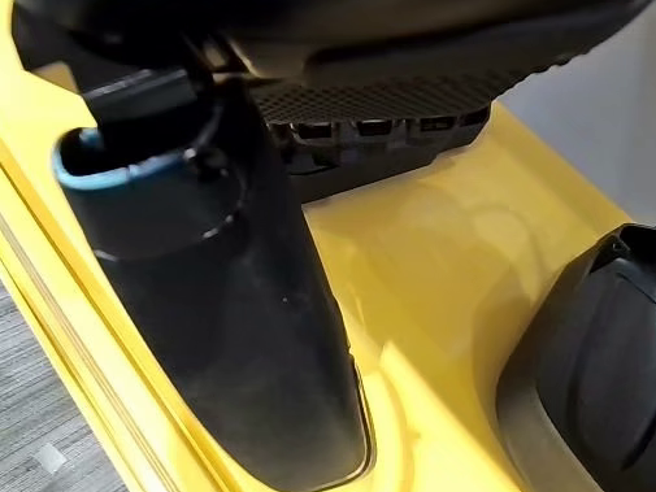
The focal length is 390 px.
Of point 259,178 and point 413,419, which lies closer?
point 259,178

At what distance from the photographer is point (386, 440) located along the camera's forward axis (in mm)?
182

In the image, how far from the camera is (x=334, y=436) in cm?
8.8

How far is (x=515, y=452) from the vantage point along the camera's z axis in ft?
0.586

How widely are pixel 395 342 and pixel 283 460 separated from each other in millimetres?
137

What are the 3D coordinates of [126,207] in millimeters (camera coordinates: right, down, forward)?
(-28, -5, 55)

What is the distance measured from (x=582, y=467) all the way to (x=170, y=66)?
0.206 meters

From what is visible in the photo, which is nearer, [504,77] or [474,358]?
[504,77]

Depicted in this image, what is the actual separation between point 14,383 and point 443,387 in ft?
2.524

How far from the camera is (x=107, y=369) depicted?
0.571 ft

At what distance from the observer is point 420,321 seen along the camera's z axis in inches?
9.16

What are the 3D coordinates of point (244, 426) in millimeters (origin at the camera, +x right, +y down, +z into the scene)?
(-17, 37, 81)

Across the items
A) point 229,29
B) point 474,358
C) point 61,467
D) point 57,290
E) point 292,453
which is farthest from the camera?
point 61,467

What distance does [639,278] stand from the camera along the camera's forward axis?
313mm

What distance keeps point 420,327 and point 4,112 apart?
265mm

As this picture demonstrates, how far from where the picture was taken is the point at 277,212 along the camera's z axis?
65 mm

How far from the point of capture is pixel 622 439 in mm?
218

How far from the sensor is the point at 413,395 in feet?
0.658

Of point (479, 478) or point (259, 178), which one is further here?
point (479, 478)

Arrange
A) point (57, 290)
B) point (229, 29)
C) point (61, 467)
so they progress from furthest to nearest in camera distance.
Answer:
point (61, 467) → point (57, 290) → point (229, 29)

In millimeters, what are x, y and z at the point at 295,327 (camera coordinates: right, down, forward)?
(-6, 15, 71)

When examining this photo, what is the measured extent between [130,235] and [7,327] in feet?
2.878

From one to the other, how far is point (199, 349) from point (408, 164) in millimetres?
267
